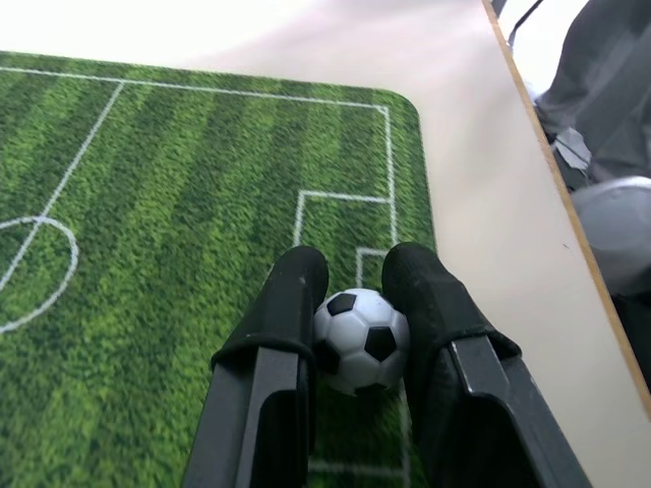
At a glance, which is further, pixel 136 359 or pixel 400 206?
pixel 400 206

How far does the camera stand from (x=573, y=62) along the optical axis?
0.80m

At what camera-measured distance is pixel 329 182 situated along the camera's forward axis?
0.14 metres

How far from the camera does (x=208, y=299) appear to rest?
0.11 metres

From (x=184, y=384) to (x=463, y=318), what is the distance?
69 mm

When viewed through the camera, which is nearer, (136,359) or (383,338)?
(383,338)

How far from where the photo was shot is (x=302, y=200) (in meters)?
0.13

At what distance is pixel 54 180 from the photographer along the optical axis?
13.6cm

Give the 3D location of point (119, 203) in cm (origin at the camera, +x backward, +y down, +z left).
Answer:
(-13.1, -1.4, 6.7)

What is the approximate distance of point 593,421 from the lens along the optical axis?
9.7 centimetres

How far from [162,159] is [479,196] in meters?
0.11

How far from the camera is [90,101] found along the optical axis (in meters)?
0.16

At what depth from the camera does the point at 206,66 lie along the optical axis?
0.591ft

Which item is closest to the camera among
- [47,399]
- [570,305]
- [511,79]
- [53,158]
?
[47,399]

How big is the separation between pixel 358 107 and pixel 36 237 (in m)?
0.12

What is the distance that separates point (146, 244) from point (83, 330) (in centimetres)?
3.0

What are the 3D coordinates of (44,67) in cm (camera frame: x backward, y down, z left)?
(-17.5, -7.9, 12.5)

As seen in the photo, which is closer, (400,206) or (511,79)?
(400,206)

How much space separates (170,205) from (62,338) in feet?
0.16

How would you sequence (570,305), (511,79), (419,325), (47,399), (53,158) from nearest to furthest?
(419,325), (47,399), (570,305), (53,158), (511,79)

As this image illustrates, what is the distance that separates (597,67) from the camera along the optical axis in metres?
0.77

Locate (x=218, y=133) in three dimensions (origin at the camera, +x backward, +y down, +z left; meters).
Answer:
(-0.152, -0.043, 0.041)

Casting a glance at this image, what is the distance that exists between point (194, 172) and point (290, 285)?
0.08m
